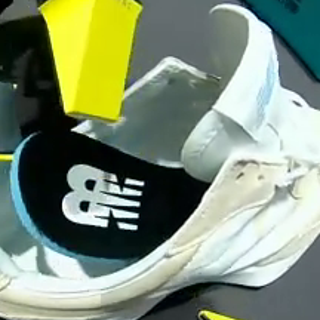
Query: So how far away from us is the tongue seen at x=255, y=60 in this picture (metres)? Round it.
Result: roughly 0.09 m
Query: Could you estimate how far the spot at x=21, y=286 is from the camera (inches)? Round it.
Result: roughly 4 in
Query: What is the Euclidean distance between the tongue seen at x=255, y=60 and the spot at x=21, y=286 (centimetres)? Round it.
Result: roughly 11 cm
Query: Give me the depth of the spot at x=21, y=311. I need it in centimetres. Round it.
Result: roughly 11 cm
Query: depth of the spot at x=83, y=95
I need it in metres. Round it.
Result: roughly 0.08 m
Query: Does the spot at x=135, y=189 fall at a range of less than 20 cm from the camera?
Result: yep
